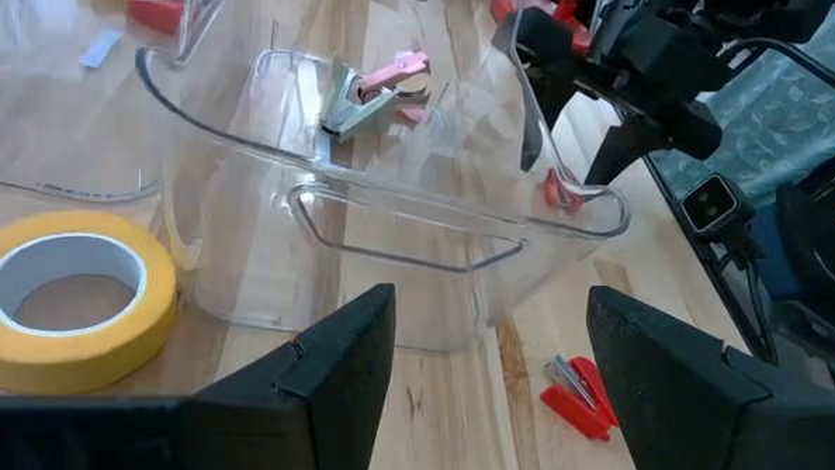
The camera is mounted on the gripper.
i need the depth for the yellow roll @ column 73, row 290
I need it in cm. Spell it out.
eighteen centimetres
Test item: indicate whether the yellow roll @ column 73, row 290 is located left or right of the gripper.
left
